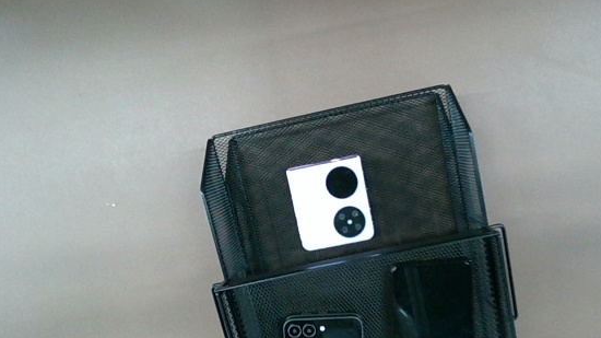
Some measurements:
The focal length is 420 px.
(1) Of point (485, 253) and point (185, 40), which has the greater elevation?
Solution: point (485, 253)
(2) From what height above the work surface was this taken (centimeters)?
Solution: 50.0 cm
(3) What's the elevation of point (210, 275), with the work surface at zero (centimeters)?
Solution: 0.0 cm
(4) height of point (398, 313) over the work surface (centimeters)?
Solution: 13.4 cm
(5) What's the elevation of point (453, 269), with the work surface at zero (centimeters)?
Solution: 13.8 cm
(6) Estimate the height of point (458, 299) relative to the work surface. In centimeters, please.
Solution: 13.9 cm
